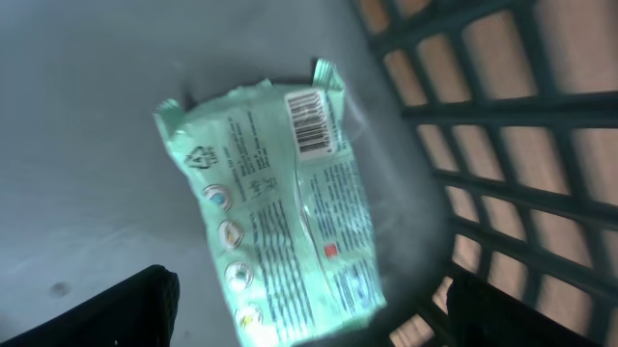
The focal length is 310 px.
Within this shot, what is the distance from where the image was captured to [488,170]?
0.409ft

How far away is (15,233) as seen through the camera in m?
0.134

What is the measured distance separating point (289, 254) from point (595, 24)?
0.112 metres

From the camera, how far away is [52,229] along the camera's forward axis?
13.7 cm

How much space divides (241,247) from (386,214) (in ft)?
0.268

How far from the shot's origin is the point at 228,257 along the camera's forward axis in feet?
0.401

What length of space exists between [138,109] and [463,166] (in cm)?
14.3

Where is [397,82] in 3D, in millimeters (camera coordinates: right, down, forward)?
(40, -43, 144)

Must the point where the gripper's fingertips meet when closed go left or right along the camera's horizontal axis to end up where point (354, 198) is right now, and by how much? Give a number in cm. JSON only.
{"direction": "right", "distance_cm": 2.0}

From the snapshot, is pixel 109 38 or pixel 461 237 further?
pixel 461 237

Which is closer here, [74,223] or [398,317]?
[74,223]

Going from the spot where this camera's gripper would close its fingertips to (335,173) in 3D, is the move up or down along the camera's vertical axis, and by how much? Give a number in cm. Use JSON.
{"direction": "up", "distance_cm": 3.4}

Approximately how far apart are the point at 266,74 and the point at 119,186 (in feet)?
0.271

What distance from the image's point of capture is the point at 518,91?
0.095 meters

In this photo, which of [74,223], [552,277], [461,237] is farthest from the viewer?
[461,237]

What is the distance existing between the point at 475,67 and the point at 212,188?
0.338ft

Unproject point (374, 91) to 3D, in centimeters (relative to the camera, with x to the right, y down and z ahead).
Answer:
(3.1, -4.0, 15.1)

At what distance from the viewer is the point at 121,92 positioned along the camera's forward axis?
131 mm

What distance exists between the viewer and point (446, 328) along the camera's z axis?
14.6 centimetres

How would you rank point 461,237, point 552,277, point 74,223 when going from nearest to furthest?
1. point 552,277
2. point 74,223
3. point 461,237

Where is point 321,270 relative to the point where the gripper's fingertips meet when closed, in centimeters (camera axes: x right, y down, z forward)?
(0.5, 0.5, 3.2)

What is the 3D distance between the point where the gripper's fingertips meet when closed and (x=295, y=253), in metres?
0.030

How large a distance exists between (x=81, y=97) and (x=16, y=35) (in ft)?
0.097

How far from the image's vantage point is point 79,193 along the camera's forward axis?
5.34 inches

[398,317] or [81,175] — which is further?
[398,317]

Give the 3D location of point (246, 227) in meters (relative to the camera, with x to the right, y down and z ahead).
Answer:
(-0.025, 0.021, 0.123)

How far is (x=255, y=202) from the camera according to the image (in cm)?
12.4
